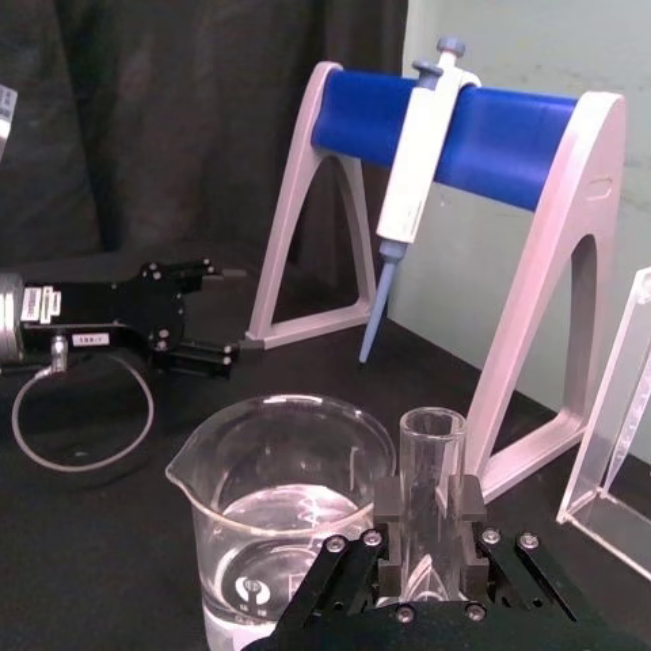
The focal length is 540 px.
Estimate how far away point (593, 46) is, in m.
0.668
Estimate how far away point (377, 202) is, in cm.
92.8
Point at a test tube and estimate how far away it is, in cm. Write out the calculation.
Location: (433, 453)
Opposite edges: (403, 504), (455, 504)
Size in pixels = 455 - 403 = 52 px
Real size: about 1.4 cm
Depth = focal length * real size / size in pixels = 540 * 1.4 / 52 = 14.5 cm
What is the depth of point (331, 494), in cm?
27.2
